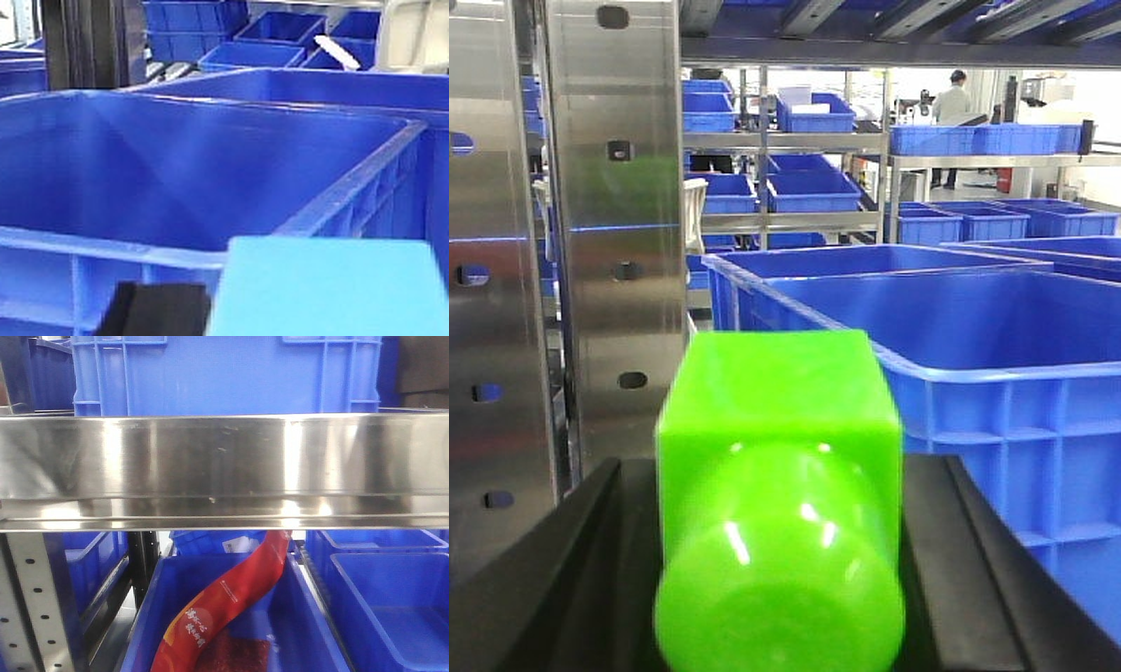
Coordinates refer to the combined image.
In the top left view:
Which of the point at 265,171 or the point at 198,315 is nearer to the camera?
the point at 198,315

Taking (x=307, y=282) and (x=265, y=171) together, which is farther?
(x=265, y=171)

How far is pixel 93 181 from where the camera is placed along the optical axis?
752 mm

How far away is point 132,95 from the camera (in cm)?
73.0

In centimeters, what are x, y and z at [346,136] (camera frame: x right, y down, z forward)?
(9.8, -2.6, 66.5)

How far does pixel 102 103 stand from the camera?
2.423ft

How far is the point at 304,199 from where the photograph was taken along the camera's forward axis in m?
0.69

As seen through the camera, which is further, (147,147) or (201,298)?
(147,147)

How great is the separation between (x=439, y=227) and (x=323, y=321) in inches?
23.77

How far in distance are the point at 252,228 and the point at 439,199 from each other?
0.16 meters

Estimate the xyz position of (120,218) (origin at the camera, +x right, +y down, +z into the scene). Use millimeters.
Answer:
(-91, 45, 758)

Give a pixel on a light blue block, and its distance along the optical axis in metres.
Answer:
(326,311), 0.098 metres

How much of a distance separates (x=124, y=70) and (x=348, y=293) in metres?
0.93

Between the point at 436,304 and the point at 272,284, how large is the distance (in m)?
0.02

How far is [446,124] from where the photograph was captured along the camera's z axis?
648mm

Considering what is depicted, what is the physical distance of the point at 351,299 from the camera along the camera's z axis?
10.1 cm

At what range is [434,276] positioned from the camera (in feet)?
0.35

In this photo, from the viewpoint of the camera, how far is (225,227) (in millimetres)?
726
